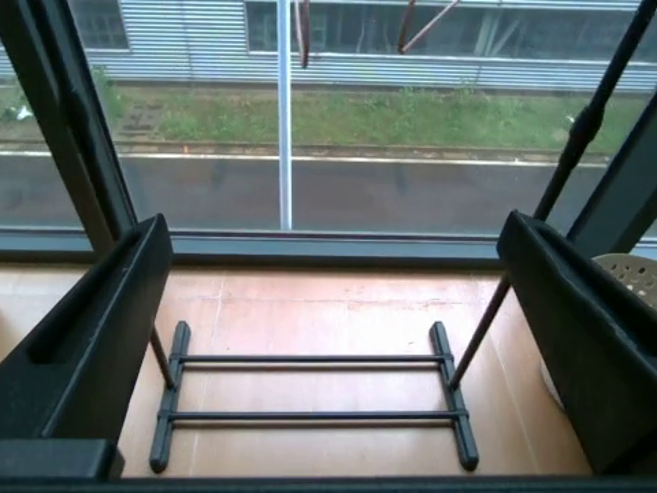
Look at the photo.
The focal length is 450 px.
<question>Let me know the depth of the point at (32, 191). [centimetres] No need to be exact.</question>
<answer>Its depth is about 131 cm.</answer>
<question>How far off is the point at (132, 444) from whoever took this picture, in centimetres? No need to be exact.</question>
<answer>Its depth is about 103 cm.</answer>
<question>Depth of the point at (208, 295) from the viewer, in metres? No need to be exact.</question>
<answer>Close to 1.36 m.</answer>
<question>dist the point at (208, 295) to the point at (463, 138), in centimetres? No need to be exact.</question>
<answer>Close to 86 cm.</answer>
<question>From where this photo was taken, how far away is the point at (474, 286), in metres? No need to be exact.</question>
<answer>1.44 m from the camera.</answer>
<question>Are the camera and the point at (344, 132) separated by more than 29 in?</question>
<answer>yes</answer>
